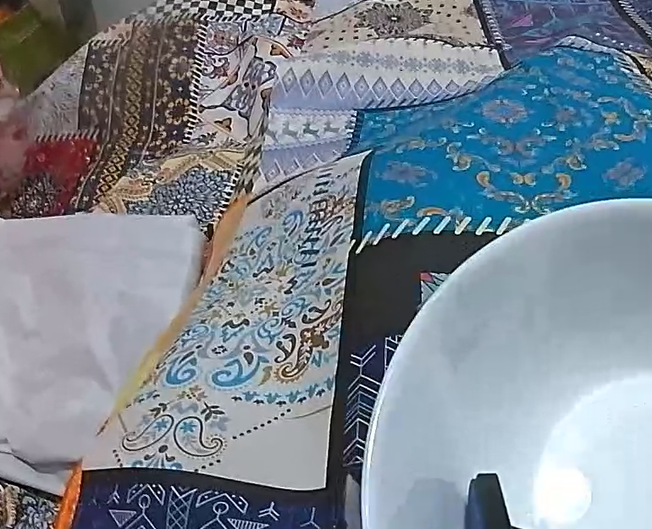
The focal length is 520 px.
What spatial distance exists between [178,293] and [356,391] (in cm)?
29.2

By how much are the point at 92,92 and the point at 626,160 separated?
73.0 cm

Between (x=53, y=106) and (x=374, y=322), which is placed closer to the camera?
(x=374, y=322)

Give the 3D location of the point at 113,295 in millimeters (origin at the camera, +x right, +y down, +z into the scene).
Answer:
(-197, 21, 452)

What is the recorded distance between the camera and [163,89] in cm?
73.9

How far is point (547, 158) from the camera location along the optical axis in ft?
0.941

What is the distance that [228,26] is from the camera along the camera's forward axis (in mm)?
763

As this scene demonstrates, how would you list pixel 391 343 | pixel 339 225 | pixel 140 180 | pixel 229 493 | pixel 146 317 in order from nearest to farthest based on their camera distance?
pixel 229 493 < pixel 391 343 < pixel 339 225 < pixel 146 317 < pixel 140 180

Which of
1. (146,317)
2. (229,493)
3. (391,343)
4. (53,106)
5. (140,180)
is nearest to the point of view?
(229,493)

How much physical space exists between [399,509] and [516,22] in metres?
0.659

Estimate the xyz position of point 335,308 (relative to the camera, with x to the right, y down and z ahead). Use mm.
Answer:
(4, 20, 239)

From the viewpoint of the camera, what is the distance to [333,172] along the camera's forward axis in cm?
35.5

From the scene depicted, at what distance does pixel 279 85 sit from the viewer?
19.16 inches

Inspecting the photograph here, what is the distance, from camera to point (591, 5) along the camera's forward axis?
597 mm

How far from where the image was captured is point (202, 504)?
6.62 inches

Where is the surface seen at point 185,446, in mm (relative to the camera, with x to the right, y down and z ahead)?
(-58, 69, 194)

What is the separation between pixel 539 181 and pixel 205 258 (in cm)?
30.3

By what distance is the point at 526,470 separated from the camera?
0.120 meters

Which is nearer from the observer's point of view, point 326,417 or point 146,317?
point 326,417

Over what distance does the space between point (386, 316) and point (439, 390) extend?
102mm

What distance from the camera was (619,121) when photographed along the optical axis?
31.2 cm

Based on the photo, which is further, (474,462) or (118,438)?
(118,438)

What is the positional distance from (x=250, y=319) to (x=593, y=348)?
183 mm
